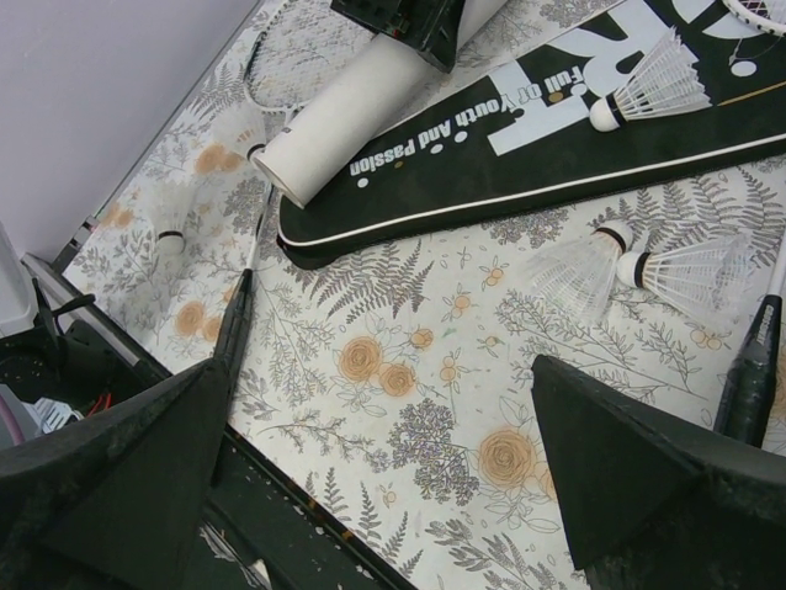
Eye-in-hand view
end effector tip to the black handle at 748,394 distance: 10.4 inches
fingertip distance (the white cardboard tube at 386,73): 16.5 inches
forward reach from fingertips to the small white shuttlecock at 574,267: 7.8 inches
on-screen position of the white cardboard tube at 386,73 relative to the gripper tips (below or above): above
